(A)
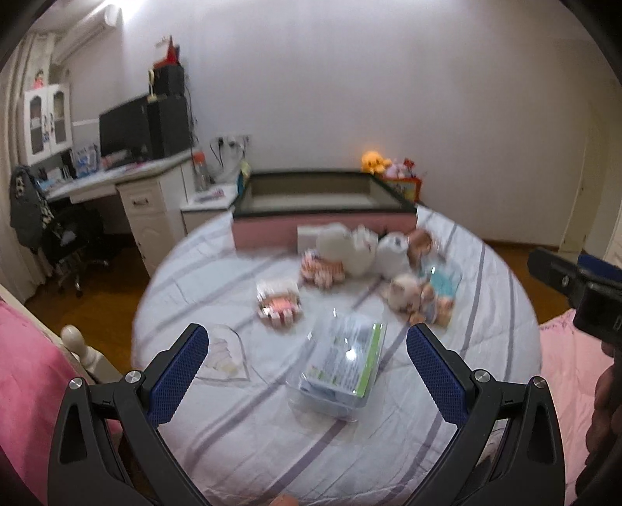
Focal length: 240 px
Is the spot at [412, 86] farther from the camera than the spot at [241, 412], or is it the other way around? spot at [412, 86]
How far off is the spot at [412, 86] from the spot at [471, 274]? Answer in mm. 1454
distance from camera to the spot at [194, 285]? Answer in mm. 270
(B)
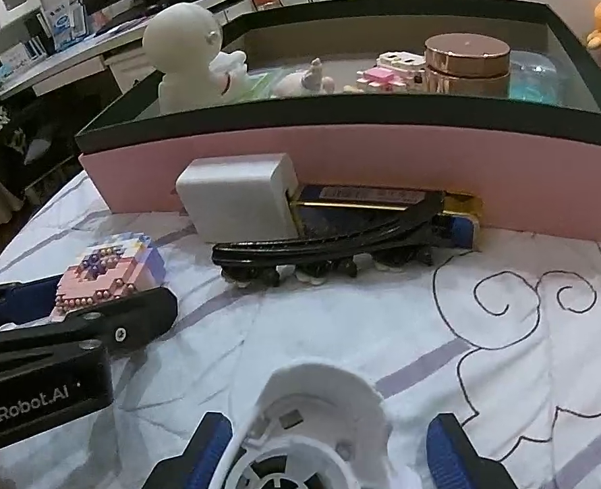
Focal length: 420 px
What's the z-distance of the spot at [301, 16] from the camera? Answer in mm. 347
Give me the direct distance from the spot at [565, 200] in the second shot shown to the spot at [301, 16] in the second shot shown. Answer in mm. 300
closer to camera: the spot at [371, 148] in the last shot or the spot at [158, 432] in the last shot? spot at [158, 432] in the last shot
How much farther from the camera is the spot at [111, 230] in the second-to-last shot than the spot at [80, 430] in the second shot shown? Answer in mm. 1589
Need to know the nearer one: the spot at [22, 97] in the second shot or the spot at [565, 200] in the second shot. spot at [565, 200] in the second shot
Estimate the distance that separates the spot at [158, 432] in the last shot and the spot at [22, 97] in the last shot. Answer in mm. 1997
